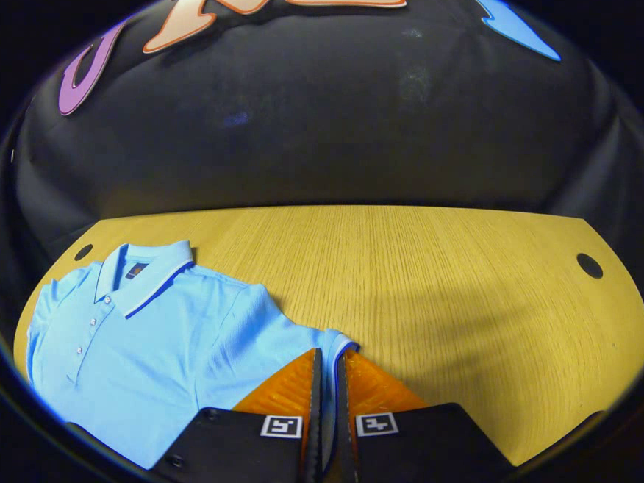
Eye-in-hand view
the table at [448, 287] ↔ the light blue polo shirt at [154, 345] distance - 264 mm.
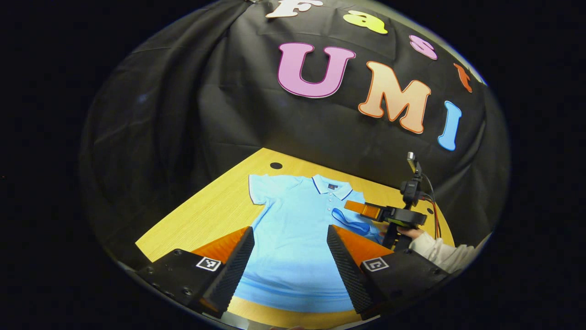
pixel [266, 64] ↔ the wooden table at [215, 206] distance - 658 mm.
